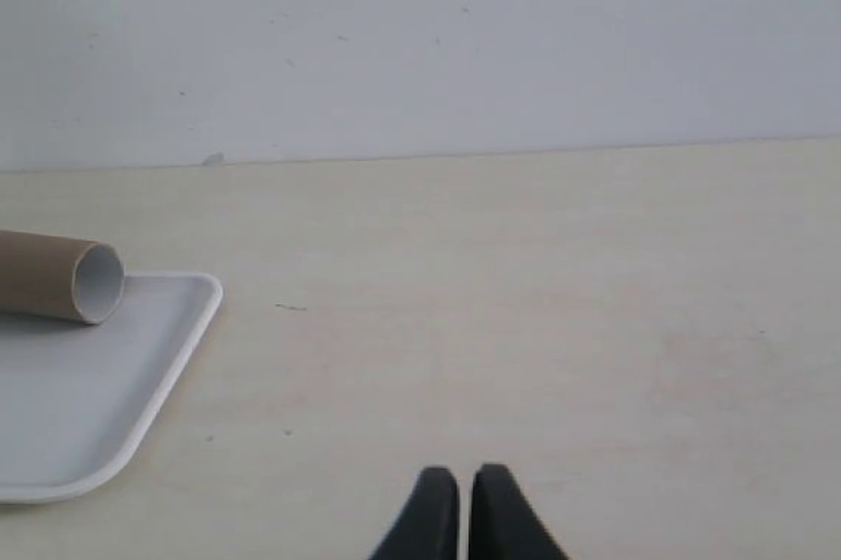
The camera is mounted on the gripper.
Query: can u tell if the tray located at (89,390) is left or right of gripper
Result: left
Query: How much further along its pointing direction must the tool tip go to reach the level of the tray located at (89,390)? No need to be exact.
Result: 11 in
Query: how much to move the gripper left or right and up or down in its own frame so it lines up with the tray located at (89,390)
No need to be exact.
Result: left 8 in; down 4 in
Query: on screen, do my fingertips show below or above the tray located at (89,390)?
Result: below
